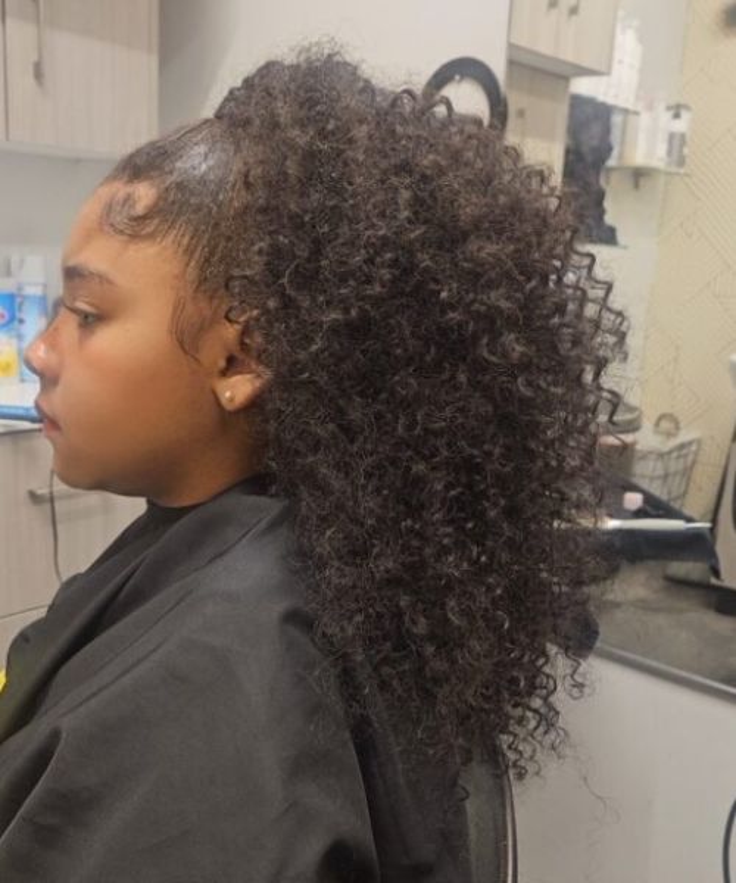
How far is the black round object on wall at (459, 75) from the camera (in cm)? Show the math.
Opposite edges: (425, 83), (507, 120)
Physical span ≈ 17.3 cm
Span in pixels = √((507 − 425)² + (120 − 83)²) = 90 px
Focal length ≈ 850 px
Depth = focal length × physical span / span in pixels = 850 × 17.3 / 90 = 163.4 cm
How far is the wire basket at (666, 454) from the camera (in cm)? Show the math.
Opposite edges: (675, 415), (654, 494)
Physical span ≈ 14.6 cm
Span in pixels = √((675 − 654)² + (494 − 415)²) = 82 px
Depth = focal length × physical span / span in pixels = 850 × 14.6 / 82 = 151.3 cm
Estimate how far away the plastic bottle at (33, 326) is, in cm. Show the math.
Opposite edges: (30, 254), (34, 383)
Physical span ≈ 31.5 cm
Span in pixels = √((34 − 30)² + (383 − 254)²) = 129 px
Depth = focal length × physical span / span in pixels = 850 × 31.5 / 129 = 207.6 cm
